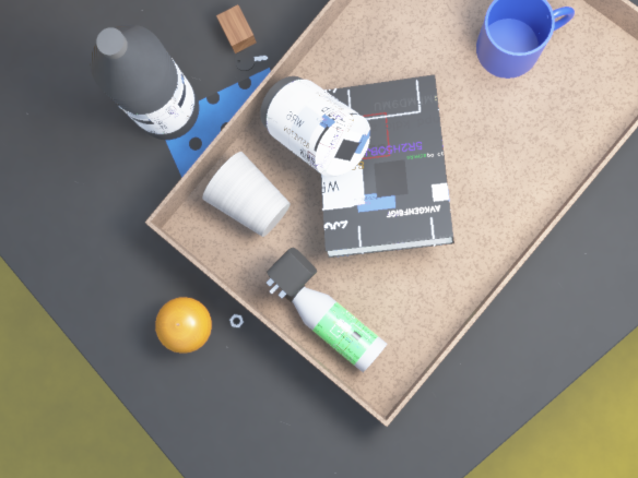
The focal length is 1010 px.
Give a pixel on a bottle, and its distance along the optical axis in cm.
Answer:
[144, 81], 113.0 cm

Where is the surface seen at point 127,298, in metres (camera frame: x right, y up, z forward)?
(-0.260, -0.081, 1.355)

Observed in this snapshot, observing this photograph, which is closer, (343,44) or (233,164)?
(233,164)

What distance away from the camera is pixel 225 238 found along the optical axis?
1.354m

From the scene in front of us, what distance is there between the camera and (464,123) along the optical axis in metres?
1.354

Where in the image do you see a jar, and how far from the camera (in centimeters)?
(315, 126), 122.3 centimeters

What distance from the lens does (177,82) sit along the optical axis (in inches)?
48.10

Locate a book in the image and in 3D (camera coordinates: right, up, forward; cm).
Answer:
(391, 174), at (9.1, 8.2, 128.2)

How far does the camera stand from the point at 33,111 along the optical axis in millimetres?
1389

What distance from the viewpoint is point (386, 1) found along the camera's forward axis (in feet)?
4.517

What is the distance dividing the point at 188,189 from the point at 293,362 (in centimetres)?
27.0

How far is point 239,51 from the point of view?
1383 mm

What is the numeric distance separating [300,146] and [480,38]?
28.0cm

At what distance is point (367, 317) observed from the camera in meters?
1.334

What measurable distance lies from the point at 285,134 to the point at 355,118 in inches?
3.66

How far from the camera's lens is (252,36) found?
1353 mm

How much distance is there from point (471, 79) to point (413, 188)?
0.194 m

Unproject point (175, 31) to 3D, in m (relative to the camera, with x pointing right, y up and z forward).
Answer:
(-0.199, 0.288, 1.391)
